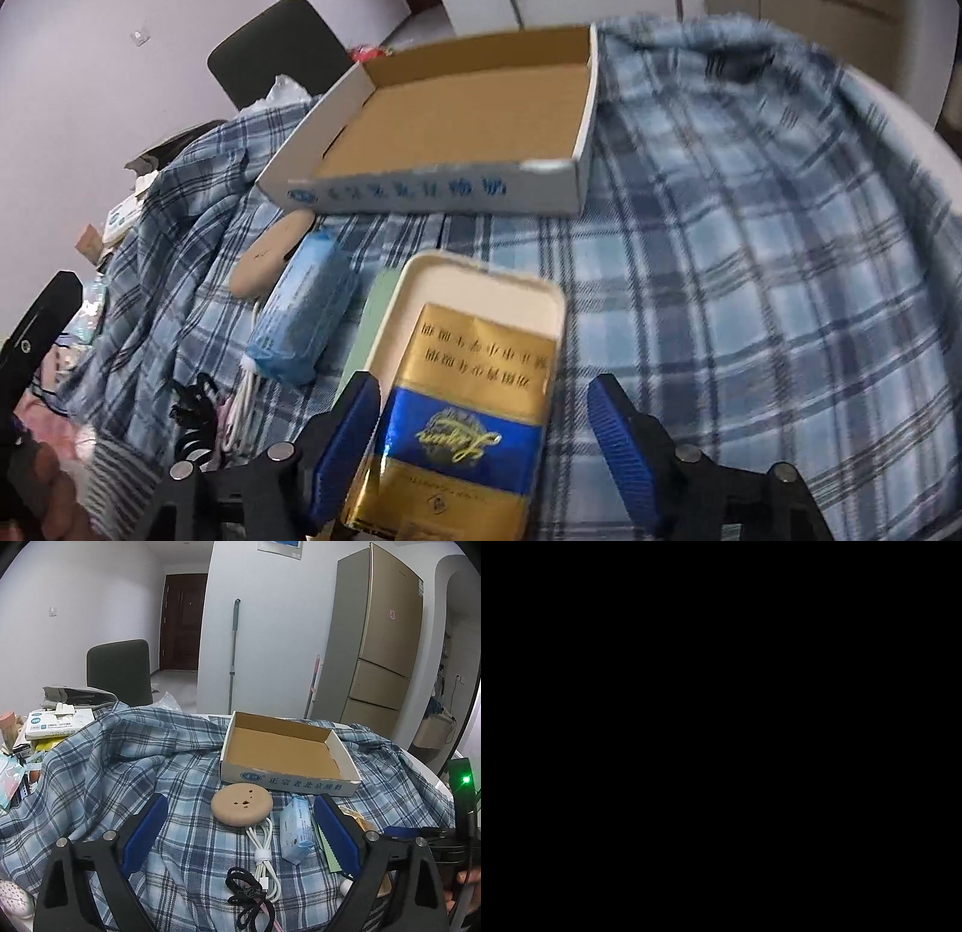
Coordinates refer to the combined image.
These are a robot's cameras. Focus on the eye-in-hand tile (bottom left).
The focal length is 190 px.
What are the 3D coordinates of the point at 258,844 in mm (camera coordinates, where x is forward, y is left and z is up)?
(196, -21, -123)

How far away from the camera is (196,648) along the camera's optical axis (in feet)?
11.721

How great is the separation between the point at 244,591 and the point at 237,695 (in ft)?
2.625

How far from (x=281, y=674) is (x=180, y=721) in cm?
120.6

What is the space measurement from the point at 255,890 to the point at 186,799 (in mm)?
165

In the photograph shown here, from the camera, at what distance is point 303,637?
1.249m

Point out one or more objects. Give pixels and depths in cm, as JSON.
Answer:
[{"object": "mop", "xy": [233, 654], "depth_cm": 128.9}, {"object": "dark chair", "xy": [118, 670], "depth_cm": 78.6}, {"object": "tan round cushion", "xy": [241, 804], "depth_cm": 23.3}, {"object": "blue plaid cloth", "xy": [115, 755], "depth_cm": 26.7}, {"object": "empty cardboard box", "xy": [282, 748], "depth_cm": 39.2}, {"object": "fridge", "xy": [377, 638], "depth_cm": 79.4}]

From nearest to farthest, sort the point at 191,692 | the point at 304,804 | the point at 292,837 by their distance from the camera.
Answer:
the point at 292,837, the point at 304,804, the point at 191,692

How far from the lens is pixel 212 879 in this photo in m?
0.163

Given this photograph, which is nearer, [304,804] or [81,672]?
[304,804]

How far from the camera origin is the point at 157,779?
0.278 meters

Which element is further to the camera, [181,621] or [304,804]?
[181,621]

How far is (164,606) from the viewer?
3070 mm

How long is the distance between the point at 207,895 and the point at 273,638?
1431 millimetres

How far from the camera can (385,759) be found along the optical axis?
377mm

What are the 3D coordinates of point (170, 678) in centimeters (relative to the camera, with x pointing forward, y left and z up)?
(333.2, 129.7, 107.4)

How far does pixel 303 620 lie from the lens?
3.864 ft

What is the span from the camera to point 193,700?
2547 mm
